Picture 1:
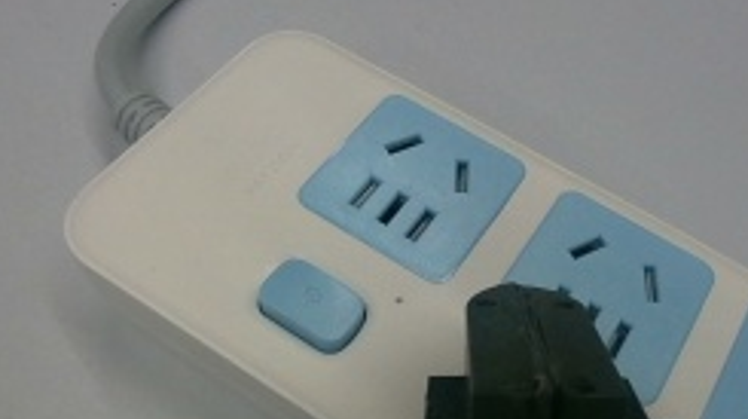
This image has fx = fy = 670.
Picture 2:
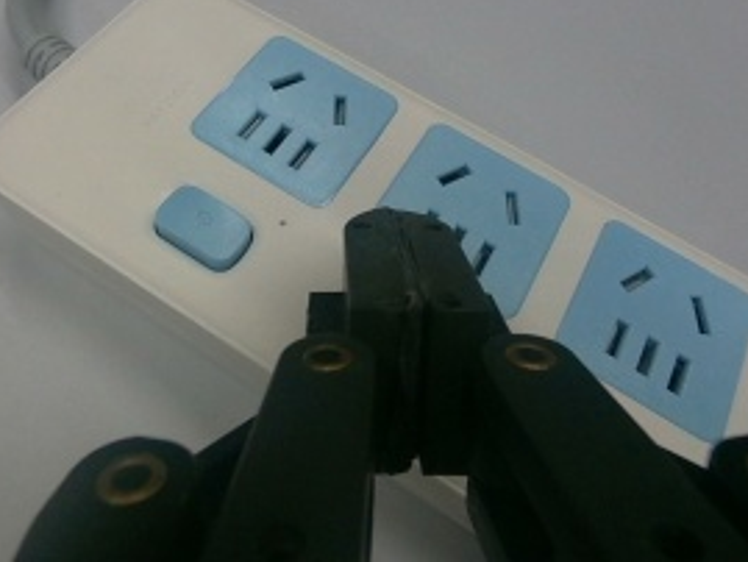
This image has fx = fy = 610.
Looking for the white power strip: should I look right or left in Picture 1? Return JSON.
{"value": "left"}
